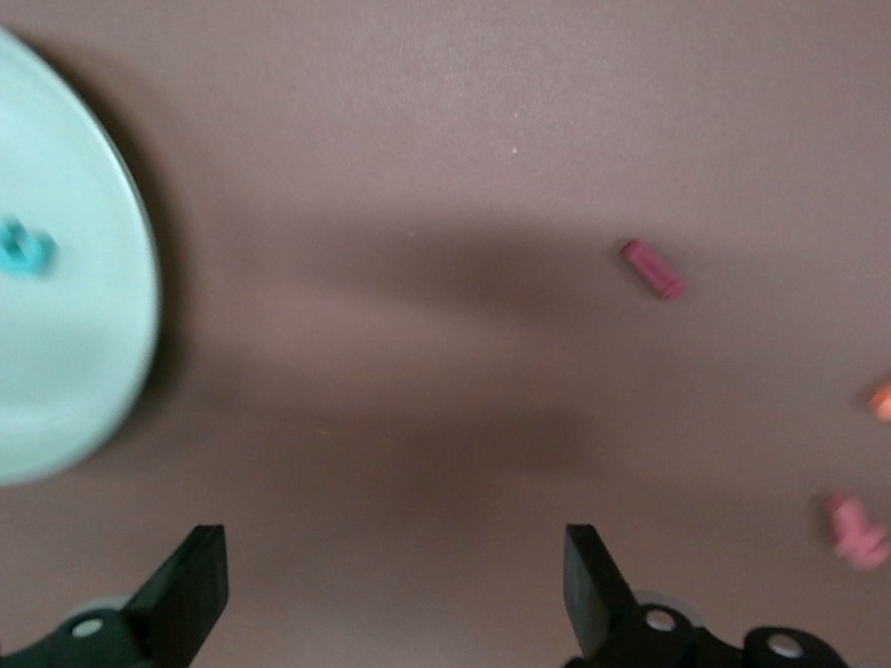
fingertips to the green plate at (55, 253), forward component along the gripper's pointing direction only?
3 in
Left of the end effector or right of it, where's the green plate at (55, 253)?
left
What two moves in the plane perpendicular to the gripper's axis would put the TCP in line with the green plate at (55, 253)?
6 in left and 3 in up
